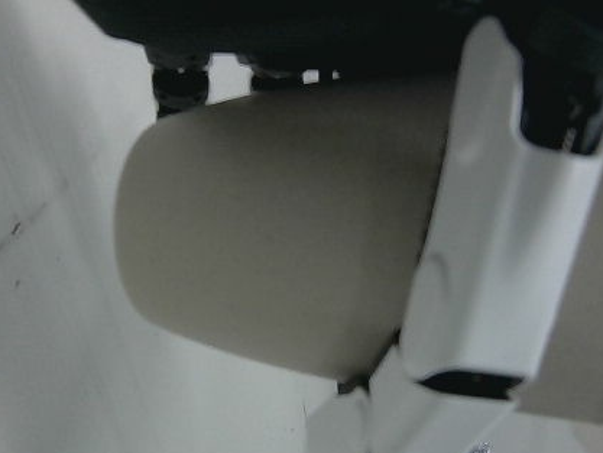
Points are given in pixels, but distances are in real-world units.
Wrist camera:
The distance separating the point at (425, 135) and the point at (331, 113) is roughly 0.7 inches.
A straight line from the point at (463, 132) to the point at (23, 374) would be 11.5 inches long.
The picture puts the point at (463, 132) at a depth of 3.2 inches.
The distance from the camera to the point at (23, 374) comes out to 12.5 inches.
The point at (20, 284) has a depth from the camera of 12.0 inches.
